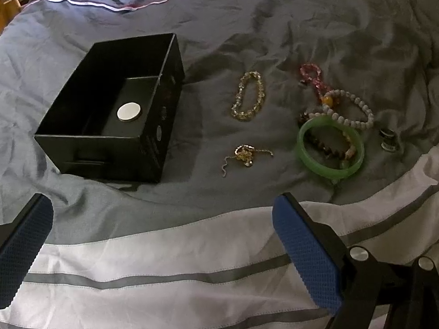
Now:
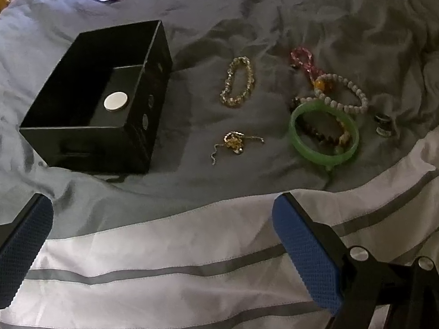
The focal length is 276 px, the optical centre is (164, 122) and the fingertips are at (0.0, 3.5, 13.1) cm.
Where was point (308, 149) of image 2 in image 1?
[315, 162]
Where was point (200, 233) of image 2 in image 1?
[208, 241]
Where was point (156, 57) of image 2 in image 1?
[169, 69]
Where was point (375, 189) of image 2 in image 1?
[379, 202]
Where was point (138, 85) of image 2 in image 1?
[153, 97]
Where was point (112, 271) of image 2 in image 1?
[124, 276]
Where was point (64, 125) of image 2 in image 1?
[79, 133]
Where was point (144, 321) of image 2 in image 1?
[151, 325]
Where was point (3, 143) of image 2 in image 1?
[15, 149]
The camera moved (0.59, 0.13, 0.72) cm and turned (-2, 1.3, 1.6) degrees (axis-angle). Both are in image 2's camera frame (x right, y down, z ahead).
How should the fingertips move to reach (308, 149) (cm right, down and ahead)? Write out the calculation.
Match in image 1: (315, 162)
Lens distortion: too large to triangulate
Estimated depth ≈ 22.0 cm
Right of the camera ≈ 12.7 cm
Down from the camera ≈ 2.4 cm
From the fingertips = (right, down, depth) - fingertips = (12.7, 2.4, 22.0) - (0.0, 3.5, 13.1) = (12.7, -1.1, 8.9) cm
Between the fingers? no
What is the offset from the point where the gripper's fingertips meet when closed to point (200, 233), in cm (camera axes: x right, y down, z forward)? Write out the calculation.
Match in image 1: (208, 241)
Lens distortion: too large to triangulate
Estimated depth ≈ 18.4 cm
Right of the camera ≈ 2.5 cm
Down from the camera ≈ 7.9 cm
From the fingertips = (right, down, depth) - fingertips = (2.5, 7.9, 18.4) - (0.0, 3.5, 13.1) = (2.5, 4.4, 5.3) cm
Between the fingers? no
